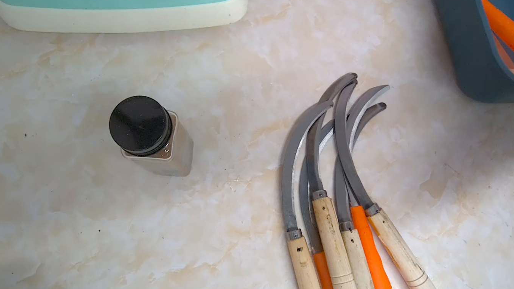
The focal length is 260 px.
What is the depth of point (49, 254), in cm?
25.7
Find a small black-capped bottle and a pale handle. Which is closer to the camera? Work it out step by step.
Small black-capped bottle: at (151, 137), depth ≈ 19.2 cm
Pale handle: at (338, 263), depth ≈ 26.1 cm
Compare the depths: 19.2 < 26.1
Answer: small black-capped bottle
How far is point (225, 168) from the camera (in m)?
0.30
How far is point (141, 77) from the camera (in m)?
0.31
